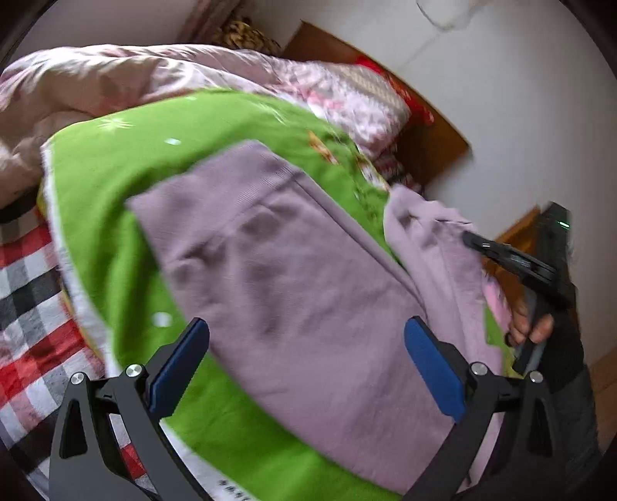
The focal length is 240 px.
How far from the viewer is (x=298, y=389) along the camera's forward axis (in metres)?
0.131

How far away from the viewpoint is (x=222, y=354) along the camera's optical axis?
0.125 meters

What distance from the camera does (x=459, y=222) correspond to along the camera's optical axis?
11.04 inches

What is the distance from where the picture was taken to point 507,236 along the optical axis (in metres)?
1.161

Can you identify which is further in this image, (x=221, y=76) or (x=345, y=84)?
(x=345, y=84)

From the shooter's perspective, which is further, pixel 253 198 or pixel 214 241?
pixel 253 198

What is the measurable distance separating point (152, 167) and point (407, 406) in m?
0.285

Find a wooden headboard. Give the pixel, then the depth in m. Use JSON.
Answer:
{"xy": [432, 127], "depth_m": 1.179}

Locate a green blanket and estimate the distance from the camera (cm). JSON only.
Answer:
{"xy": [127, 181], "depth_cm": 13.8}

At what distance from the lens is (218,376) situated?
11.9 cm

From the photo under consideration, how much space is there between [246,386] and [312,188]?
17.4cm

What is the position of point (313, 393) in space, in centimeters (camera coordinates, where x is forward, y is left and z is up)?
(13.3, -0.4, -8.8)

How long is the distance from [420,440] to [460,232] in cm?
25.6

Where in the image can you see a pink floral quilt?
(116,77)

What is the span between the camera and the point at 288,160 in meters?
0.235

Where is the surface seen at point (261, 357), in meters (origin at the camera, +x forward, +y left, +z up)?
(0.133, 0.028, -0.063)

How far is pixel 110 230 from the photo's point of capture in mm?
121

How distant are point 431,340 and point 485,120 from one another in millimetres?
1638

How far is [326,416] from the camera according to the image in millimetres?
126

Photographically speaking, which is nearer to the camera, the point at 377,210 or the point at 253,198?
the point at 253,198
